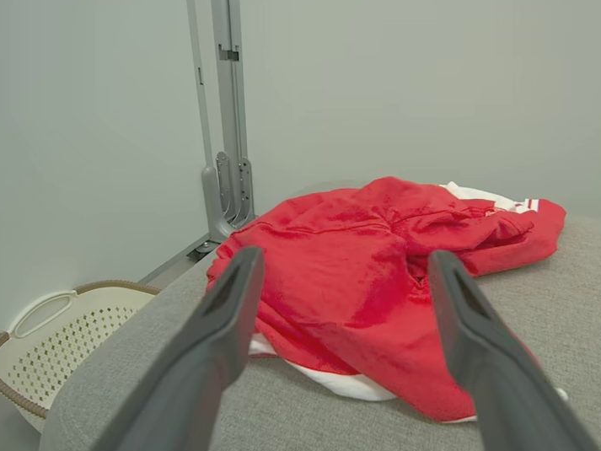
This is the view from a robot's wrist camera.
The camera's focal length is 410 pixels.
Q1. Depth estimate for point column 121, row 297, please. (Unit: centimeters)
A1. 72.7 cm

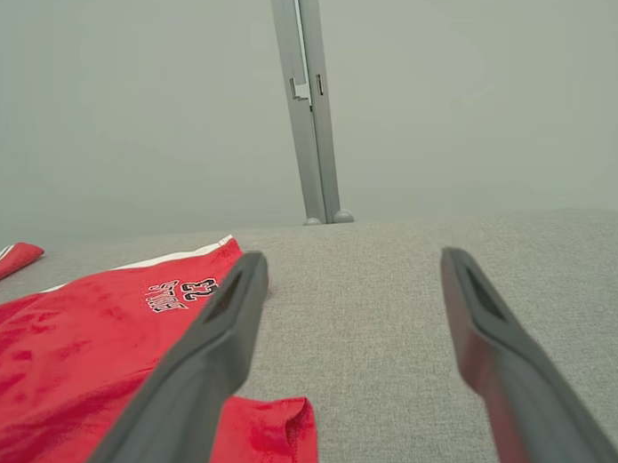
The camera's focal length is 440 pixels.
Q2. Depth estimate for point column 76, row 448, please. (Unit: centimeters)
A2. 26.8 cm

